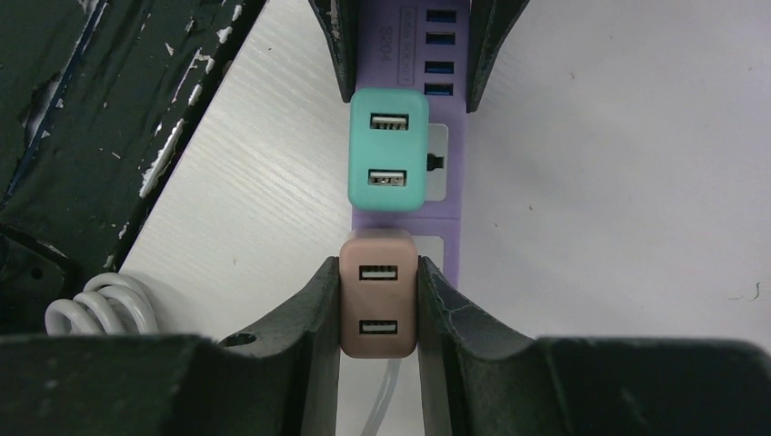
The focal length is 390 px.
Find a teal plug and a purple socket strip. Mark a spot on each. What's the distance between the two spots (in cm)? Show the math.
Teal plug: at (389, 111), depth ~ 12.5 cm
Purple socket strip: at (397, 50), depth ~ 16.7 cm
Offset in the image plane ~ 3.8 cm
Depth offset = 16.7 - 12.5 = 4.2 cm
Total distance = sqrt(offset in the image plane**2 + depth offset**2) = sqrt(3.8**2 + 4.2**2) = 5.7 cm
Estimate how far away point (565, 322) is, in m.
0.219
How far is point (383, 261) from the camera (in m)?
0.124
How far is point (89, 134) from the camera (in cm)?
20.3
